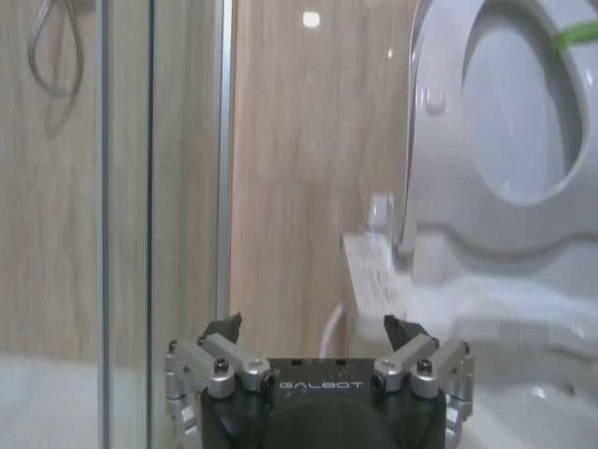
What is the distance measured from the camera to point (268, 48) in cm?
84.6

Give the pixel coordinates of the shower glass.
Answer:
[121,187]

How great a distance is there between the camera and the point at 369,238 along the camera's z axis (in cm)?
65.5

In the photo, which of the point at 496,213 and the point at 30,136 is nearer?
the point at 496,213

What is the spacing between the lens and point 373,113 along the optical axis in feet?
2.79

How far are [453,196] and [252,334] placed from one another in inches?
25.03

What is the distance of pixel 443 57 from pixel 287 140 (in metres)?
0.43

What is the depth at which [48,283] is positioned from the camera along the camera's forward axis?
35.92 inches

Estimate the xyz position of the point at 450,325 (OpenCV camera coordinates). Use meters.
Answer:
(0.253, 0.122, 0.503)

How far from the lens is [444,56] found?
0.54 m

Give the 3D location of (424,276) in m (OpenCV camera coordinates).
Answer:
(0.227, 0.064, 0.547)

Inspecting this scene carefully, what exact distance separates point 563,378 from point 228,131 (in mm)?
835

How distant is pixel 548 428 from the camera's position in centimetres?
46.4

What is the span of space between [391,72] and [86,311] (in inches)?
41.24

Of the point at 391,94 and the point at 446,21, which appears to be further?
the point at 391,94

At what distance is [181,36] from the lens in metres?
0.70

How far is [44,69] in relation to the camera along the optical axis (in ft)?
2.83

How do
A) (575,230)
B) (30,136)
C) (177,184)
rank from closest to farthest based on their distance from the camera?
(575,230)
(177,184)
(30,136)
